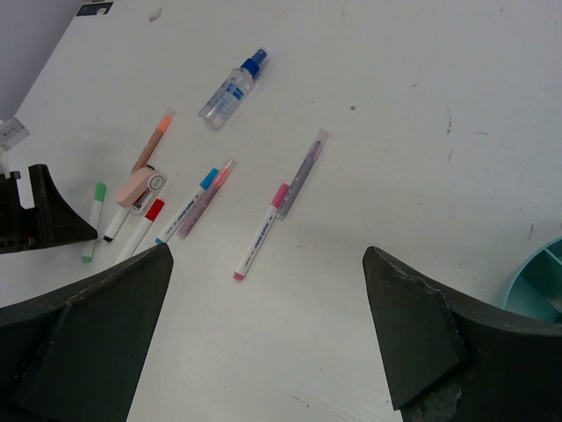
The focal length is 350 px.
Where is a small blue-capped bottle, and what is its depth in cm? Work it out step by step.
Pixel: (226, 98)
Edges: (207, 123), (265, 51)
Size in pixels = √((265 − 207)² + (123 − 51)²) = 92 px
Actual size ≈ 13.1 cm
Depth = focal length × actual size ÷ size in pixels = 350 × 13.1 ÷ 92 = 49.8 cm
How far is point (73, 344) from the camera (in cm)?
8.1
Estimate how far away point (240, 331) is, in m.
0.369
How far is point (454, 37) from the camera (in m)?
0.403
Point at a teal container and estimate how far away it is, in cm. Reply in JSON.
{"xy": [533, 296], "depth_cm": 26.5}
